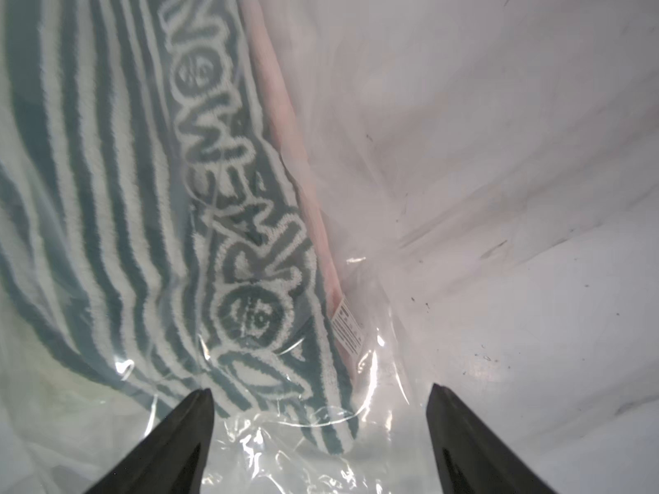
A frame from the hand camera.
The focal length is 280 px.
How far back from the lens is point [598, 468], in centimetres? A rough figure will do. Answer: Approx. 17 cm.
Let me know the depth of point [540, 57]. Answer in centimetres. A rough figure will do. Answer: Approx. 17 cm.
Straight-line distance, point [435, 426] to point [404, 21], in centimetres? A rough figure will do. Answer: Approx. 21 cm.
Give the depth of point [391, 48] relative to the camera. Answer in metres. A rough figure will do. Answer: Approx. 0.19 m.
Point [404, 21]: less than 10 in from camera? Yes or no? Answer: Yes.
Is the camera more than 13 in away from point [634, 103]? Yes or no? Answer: No.
